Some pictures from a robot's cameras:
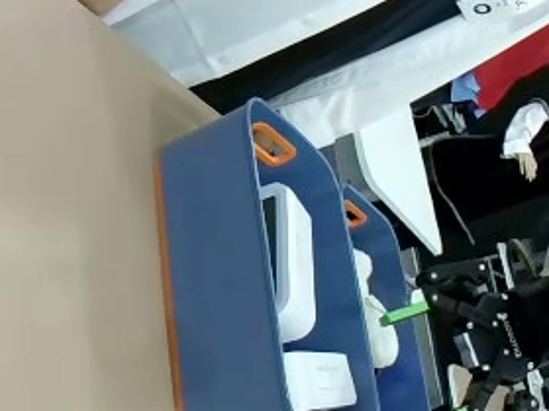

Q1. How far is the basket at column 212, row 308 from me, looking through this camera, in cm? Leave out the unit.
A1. 51.5

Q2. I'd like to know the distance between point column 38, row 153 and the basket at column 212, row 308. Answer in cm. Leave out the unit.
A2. 16.8

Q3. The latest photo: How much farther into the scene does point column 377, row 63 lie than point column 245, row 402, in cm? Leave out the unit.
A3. 30.3

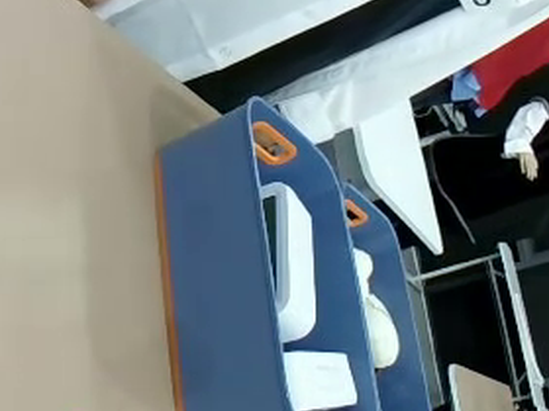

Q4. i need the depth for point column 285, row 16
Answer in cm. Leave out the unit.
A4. 67.9

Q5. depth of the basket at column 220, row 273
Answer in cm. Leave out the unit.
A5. 51.9

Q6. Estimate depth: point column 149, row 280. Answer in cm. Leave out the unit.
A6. 52.9

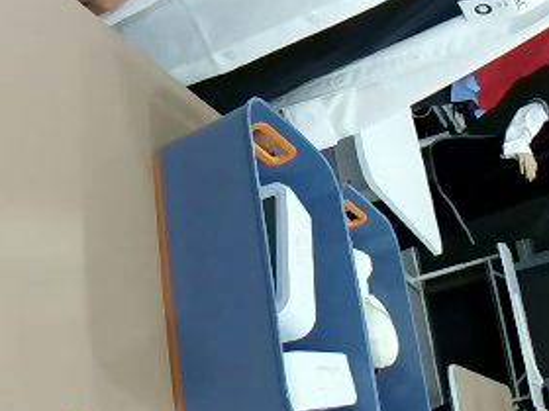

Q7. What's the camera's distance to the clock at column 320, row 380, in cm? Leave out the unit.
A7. 55.3

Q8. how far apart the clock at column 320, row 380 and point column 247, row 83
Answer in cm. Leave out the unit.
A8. 35.3

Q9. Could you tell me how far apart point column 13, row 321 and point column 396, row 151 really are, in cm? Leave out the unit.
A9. 132.2

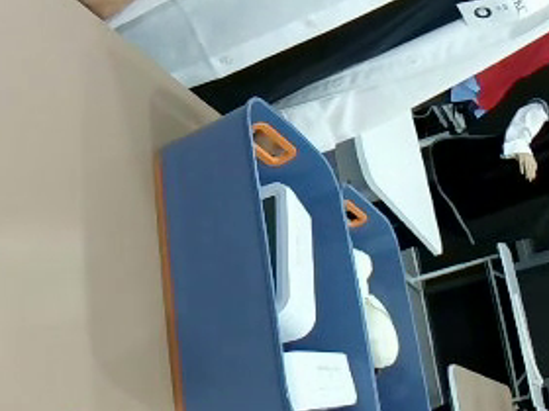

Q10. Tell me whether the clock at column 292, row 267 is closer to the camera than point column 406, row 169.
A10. yes

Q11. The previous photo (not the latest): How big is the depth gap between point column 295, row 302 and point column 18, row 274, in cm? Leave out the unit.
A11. 15.6

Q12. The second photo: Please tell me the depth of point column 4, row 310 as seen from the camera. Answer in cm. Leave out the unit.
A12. 38.5

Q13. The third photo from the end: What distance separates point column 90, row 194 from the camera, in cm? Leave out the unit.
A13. 49.5

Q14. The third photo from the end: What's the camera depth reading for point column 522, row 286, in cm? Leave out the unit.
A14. 493.1

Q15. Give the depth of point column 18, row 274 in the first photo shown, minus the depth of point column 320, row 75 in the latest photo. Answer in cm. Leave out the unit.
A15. -38.0

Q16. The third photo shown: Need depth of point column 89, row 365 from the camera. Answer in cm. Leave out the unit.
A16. 43.6

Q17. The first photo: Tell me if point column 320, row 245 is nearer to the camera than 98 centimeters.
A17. yes

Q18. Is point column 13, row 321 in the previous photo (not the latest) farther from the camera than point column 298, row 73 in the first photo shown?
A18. no

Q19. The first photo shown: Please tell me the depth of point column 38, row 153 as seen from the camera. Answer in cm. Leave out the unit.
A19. 45.4

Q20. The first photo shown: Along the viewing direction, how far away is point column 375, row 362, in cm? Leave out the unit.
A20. 72.8

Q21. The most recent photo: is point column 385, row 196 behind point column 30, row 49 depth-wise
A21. yes

